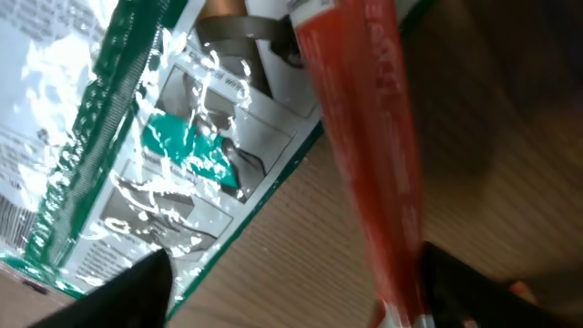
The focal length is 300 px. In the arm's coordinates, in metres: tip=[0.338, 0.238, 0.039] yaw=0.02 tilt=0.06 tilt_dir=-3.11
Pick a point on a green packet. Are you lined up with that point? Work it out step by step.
Green packet: at (144, 169)
Spot straight below the gripper: (295, 195)
Offset right in the picture: about -0.064 m
Offset up in the picture: about 0.016 m
Picture right, in the arm's axes = (cos(yaw), sin(yaw)) = (cos(0.02), sin(0.02)) = (1.000, 0.020)
Picture up, in the arm's axes = (-sin(yaw), cos(yaw)) = (-0.020, 1.000)
Move = offset right * picture right + offset up * picture up = -0.064 * (1.000, 0.020) + 0.016 * (-0.020, 1.000) = (-0.064, 0.015) m
New position = tip + move = (0.338, 0.238) + (-0.064, 0.015) = (0.274, 0.253) m
Distance to move = sqrt((-0.064)^2 + 0.015^2) = 0.066 m
Lined up (within 0.02 m)? 0.066 >= 0.02, so no
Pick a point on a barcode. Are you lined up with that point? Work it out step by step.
Barcode: at (16, 218)
Spot straight below the gripper: (295, 195)
Offset right in the picture: about -0.132 m
Offset up in the picture: about -0.011 m
Picture right, in the arm's axes = (cos(yaw), sin(yaw)) = (cos(0.02), sin(0.02)) = (1.000, 0.020)
Picture up, in the arm's axes = (-sin(yaw), cos(yaw)) = (-0.020, 1.000)
Move = offset right * picture right + offset up * picture up = -0.132 * (1.000, 0.020) + (-0.011) * (-0.020, 1.000) = (-0.132, -0.014) m
New position = tip + move = (0.338, 0.238) + (-0.132, -0.014) = (0.206, 0.224) m
Distance to move = sqrt((-0.132)^2 + (-0.014)^2) = 0.133 m
Lined up (within 0.02 m)? 0.133 >= 0.02, so no
